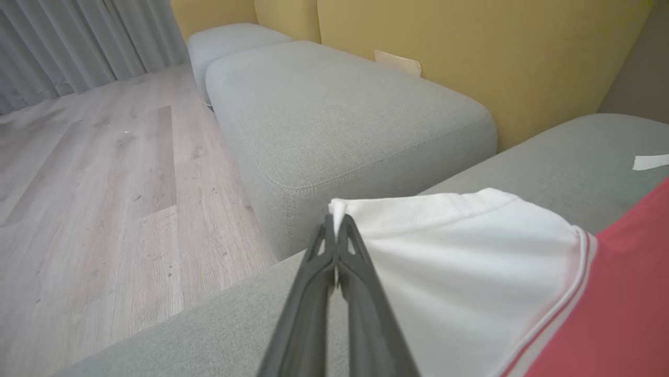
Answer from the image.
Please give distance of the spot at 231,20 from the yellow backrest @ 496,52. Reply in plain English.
It's about 2.29 m.
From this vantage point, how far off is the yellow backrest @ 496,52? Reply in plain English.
Around 0.57 m.
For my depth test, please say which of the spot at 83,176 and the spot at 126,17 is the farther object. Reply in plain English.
The spot at 126,17 is deeper.
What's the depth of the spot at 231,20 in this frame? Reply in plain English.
Maybe 2.10 m.
